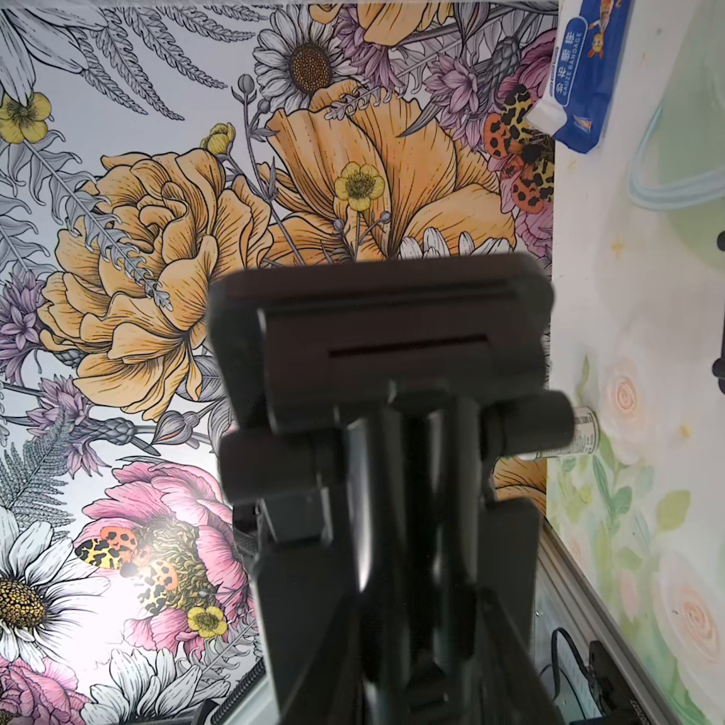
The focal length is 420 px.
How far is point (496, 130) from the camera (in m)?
0.565
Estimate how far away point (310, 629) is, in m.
0.098
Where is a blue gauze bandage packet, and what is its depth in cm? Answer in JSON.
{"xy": [568, 114], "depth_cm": 41.6}
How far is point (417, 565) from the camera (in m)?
0.084
